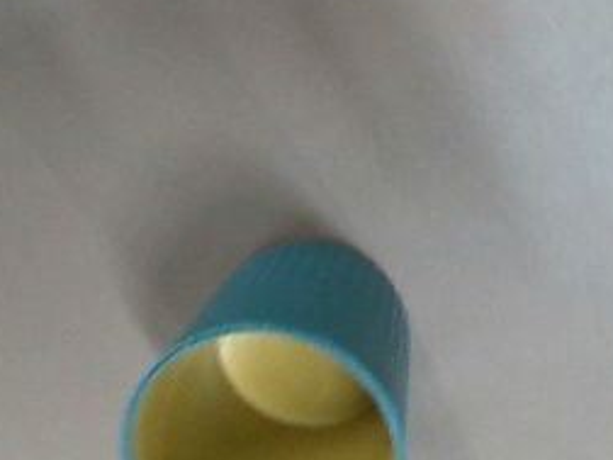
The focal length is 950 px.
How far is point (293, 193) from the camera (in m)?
0.332
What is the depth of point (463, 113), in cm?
32.0
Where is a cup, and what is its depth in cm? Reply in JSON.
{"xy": [266, 458], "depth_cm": 31.5}
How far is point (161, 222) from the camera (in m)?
0.339
